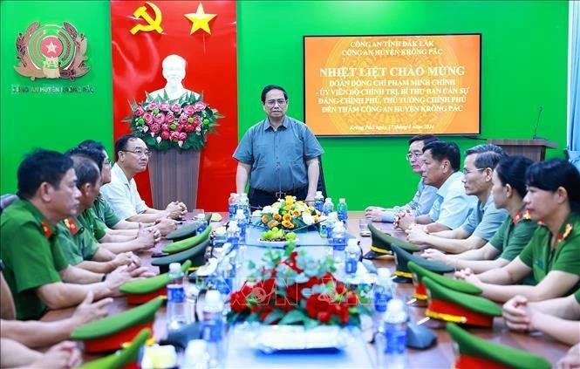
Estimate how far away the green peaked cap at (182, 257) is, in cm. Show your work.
Opposite edges: (151, 264), (210, 243)
Physical size ≈ 24.9 cm
Apparent size = √((210 - 151)² + (264 - 243)²) = 63 px
Focal length ≈ 700 px
Distance = focal length × physical size / apparent size = 700 × 24.9 / 63 = 276.7 cm
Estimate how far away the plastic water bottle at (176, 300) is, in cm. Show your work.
Opposite edges: (174, 262), (177, 328)
Physical size ≈ 21.1 cm
Apparent size = √((177 - 174)² + (328 - 262)²) = 66 px
Distance = focal length × physical size / apparent size = 700 × 21.1 / 66 = 223.8 cm
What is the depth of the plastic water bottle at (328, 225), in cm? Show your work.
Opposite edges: (333, 211), (324, 237)
Physical size ≈ 14.4 cm
Apparent size = √((333 - 324)² + (237 - 211)²) = 28 px
Distance = focal length × physical size / apparent size = 700 × 14.4 / 28 = 360.0 cm
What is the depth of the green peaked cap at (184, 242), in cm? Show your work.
Opposite edges: (162, 252), (211, 229)
Physical size ≈ 24.1 cm
Apparent size = √((211 - 162)² + (252 - 229)²) = 54 px
Distance = focal length × physical size / apparent size = 700 × 24.1 / 54 = 312.4 cm
